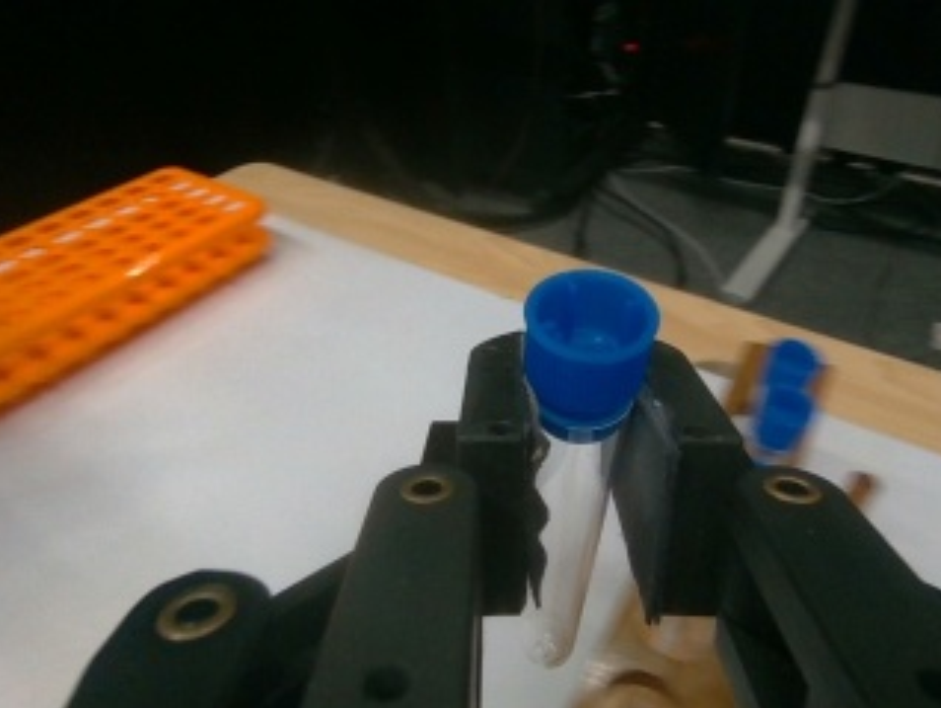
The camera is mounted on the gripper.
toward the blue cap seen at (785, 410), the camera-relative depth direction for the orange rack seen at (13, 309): closer
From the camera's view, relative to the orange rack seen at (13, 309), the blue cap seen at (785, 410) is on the right.
